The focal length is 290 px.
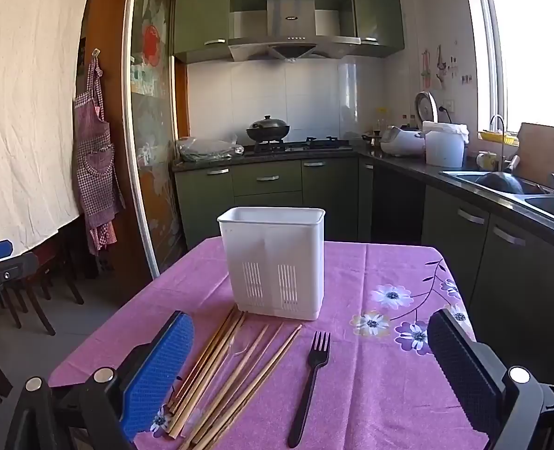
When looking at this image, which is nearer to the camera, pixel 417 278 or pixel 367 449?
pixel 367 449

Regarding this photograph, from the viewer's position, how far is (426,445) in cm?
19.0

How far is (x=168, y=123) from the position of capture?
6.124 feet

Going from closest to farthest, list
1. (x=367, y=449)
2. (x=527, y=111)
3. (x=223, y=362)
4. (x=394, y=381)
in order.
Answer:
(x=367, y=449) → (x=394, y=381) → (x=223, y=362) → (x=527, y=111)

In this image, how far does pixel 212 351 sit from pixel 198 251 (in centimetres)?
36.5

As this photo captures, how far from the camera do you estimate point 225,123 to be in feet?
7.503

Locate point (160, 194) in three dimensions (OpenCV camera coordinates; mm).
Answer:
(-730, -195, 1681)

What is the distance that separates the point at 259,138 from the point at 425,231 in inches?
54.33

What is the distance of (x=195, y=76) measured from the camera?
2.148 meters

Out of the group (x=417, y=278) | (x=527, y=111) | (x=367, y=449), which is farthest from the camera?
(x=527, y=111)

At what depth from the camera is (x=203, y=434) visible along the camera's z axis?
236 millimetres

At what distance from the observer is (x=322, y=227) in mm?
371

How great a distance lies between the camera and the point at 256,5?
73.12 inches

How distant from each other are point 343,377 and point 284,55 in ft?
7.234

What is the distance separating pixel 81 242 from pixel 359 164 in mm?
2281

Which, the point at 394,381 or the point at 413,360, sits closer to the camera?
the point at 394,381

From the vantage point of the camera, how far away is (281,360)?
341 mm

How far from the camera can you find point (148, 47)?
1382 mm

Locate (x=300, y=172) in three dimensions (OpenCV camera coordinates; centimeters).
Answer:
(15.7, -35.7, 191.6)

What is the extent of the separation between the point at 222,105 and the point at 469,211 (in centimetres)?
205.8

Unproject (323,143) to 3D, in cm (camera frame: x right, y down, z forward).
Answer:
(33.9, -61.9, 208.7)

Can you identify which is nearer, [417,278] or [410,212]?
[417,278]

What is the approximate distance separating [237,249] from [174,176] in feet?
5.748
